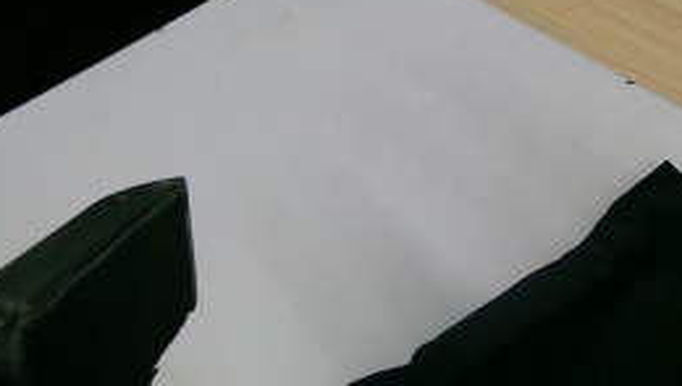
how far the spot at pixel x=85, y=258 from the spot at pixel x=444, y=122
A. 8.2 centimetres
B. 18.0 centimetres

B

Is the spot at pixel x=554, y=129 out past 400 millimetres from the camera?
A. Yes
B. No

B

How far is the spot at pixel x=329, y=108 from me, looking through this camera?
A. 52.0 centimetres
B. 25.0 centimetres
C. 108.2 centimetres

B

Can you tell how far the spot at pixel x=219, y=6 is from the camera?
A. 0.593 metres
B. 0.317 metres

B

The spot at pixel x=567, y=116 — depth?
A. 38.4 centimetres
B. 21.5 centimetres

B

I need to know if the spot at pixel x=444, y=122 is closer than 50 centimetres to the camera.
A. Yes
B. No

A

